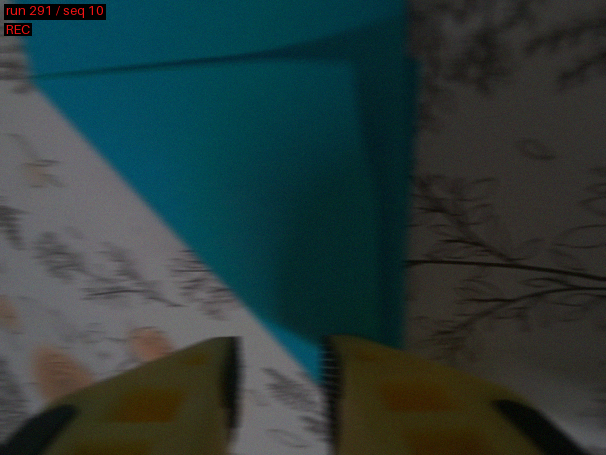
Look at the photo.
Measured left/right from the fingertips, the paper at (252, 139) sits 6 mm to the left.
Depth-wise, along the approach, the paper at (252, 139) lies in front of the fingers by 19 mm.
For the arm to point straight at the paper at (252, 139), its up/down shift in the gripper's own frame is 43 mm up.
